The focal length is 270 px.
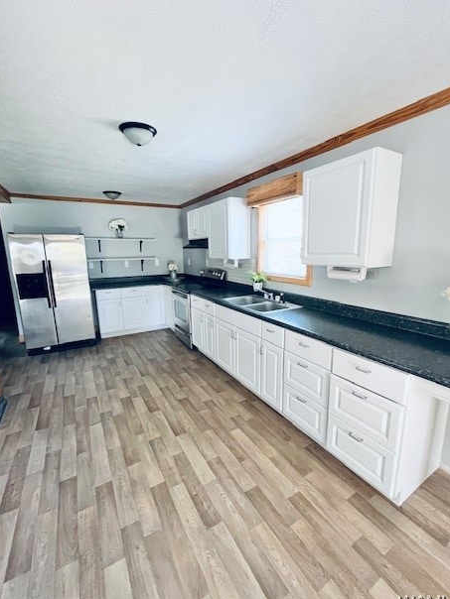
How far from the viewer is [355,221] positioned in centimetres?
185

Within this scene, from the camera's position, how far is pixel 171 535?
1.43 meters

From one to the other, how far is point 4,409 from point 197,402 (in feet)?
6.05

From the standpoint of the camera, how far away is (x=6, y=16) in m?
1.07

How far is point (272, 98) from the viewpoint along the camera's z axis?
5.50ft

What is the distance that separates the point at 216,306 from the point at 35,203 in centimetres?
359

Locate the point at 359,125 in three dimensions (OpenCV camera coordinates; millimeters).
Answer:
(1028, -1334, 2054)

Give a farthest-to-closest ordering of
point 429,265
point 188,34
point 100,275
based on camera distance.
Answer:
point 100,275
point 429,265
point 188,34

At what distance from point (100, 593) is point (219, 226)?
3.30 m

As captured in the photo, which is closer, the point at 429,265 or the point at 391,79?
the point at 391,79

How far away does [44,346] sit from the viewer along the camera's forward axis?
400 cm

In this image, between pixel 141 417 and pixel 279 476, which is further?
pixel 141 417

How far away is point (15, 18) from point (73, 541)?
2413 millimetres

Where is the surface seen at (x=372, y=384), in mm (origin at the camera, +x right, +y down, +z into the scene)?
(854, 494, 1543)

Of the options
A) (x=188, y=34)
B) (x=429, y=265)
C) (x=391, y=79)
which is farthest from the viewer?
(x=429, y=265)

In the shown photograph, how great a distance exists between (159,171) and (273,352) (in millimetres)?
2461

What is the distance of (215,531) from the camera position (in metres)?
1.45

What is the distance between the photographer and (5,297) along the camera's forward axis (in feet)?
21.6

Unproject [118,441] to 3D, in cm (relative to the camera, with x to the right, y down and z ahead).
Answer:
(-85, 115, 216)

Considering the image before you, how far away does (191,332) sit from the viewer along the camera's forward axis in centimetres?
393

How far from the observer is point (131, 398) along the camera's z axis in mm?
2784

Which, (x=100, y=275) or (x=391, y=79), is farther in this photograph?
(x=100, y=275)

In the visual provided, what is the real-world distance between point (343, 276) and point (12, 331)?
6059mm
